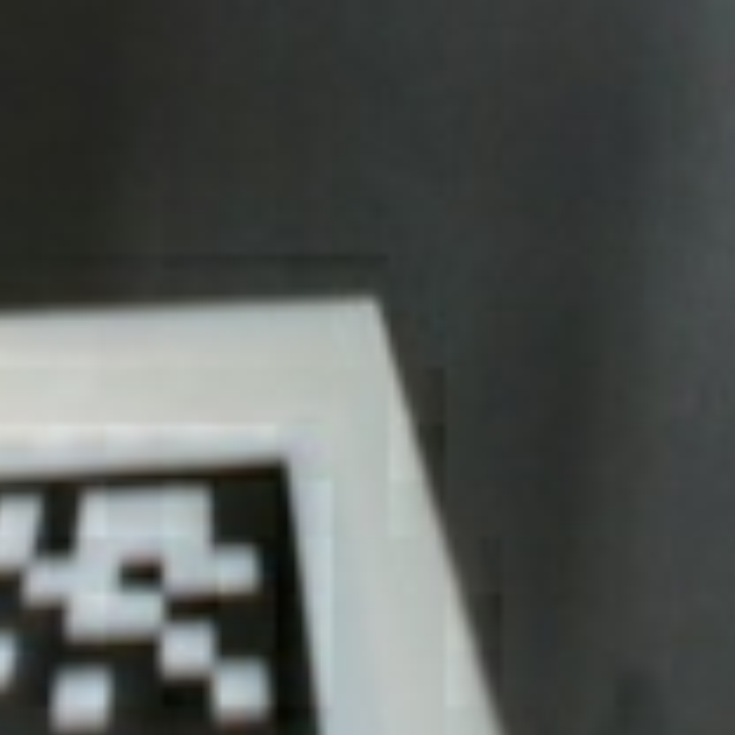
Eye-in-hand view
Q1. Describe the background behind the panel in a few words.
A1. A plain, dark grey surface

Q2. I want to know how far the spot located at (x=632, y=159) is from the point at (x=547, y=484).
A2. around 0.9 inches

Q3. Depth of the point at (x=547, y=484) from the viewer?
A3. around 5.0 inches

Q4. Find the depth of the spot located at (x=632, y=159).
A4. around 4.8 inches

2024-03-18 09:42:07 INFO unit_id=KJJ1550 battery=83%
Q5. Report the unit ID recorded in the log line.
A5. The unit ID in the log line is KJJ1550.

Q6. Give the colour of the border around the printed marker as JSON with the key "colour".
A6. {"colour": "white"}

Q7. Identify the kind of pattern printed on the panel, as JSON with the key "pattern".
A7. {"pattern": "black and white squares, like a fiducial marker"}

